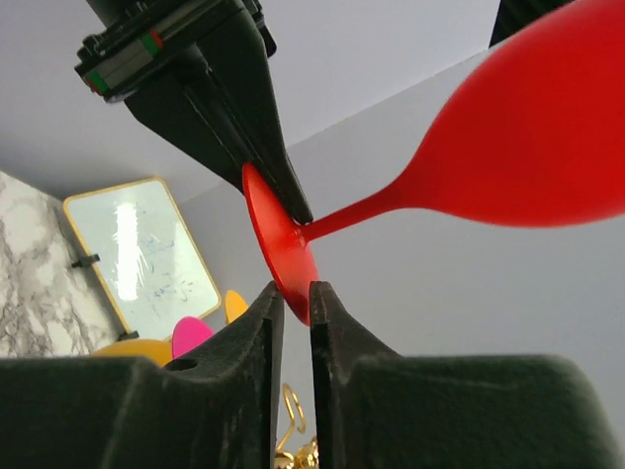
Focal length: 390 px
Prompt: Check: point (91, 45) nearer than 34 centimeters to camera?
A) No
B) Yes
Response: B)

Prompt: What is the Euclidean distance between point (223, 43) and point (246, 356)?
A) 24.1 centimeters
B) 5.0 centimeters
C) 52.8 centimeters
D) 11.0 centimeters
Response: D)

Prompt: Tell me the distance from the camera to point (246, 356).
A) 7.7 centimeters
B) 4.5 centimeters
Response: A)

Prompt: From the camera's point of view, which is nearer: point (223, 43) or point (389, 454)?
A) point (223, 43)
B) point (389, 454)
Response: B)

